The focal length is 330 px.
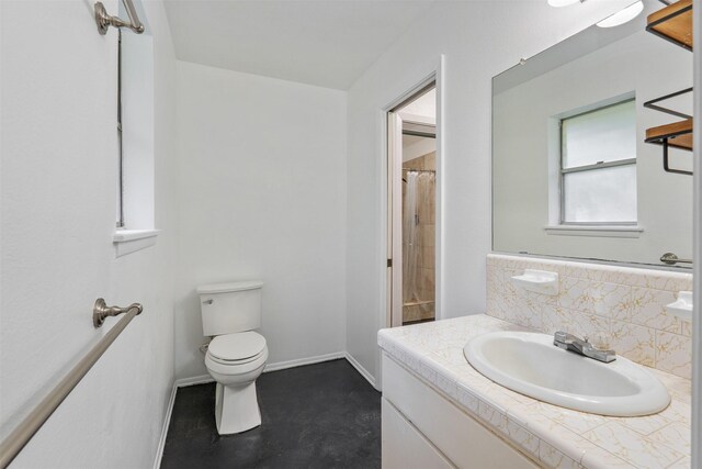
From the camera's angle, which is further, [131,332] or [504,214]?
[504,214]

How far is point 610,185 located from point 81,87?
56.4 inches

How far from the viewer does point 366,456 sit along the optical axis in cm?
170

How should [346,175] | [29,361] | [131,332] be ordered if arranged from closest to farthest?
[29,361], [131,332], [346,175]

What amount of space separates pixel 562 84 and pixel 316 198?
199 cm

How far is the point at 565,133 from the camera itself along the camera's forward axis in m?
1.17

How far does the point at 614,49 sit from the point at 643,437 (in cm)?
106

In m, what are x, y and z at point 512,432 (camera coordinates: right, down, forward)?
(0.34, 0.42, 0.70)

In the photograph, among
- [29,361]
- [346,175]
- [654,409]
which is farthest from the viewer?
[346,175]

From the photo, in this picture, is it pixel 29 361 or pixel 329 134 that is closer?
pixel 29 361

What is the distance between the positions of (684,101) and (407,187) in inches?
105

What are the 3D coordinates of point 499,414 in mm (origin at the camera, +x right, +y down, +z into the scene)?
(328, 397, 725)

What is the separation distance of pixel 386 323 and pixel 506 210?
1296 mm

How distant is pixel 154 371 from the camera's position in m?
1.55

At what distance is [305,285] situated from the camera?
9.24 feet

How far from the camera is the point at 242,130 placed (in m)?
2.59

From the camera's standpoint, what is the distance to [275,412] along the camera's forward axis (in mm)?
2068

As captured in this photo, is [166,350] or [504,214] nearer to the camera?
[504,214]

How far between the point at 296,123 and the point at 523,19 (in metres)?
1.86

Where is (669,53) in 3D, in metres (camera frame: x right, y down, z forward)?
(0.86, -0.49, 0.88)

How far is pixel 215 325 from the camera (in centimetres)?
229

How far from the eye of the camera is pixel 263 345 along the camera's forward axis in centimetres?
202

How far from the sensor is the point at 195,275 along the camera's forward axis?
2.46 metres
